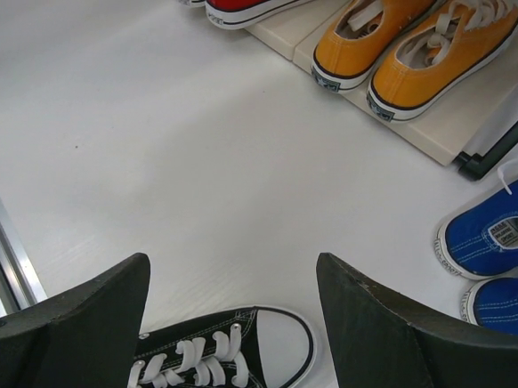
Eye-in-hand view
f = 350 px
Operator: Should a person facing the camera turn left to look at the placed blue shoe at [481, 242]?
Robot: yes
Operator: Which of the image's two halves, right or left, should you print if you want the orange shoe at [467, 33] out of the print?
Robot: left
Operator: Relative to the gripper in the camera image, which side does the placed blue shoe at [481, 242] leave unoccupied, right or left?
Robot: left
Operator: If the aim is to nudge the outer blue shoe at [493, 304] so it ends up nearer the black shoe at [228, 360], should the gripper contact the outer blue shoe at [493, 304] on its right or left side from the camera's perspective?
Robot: right
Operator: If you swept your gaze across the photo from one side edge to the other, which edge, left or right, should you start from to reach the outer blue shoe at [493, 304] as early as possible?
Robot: right
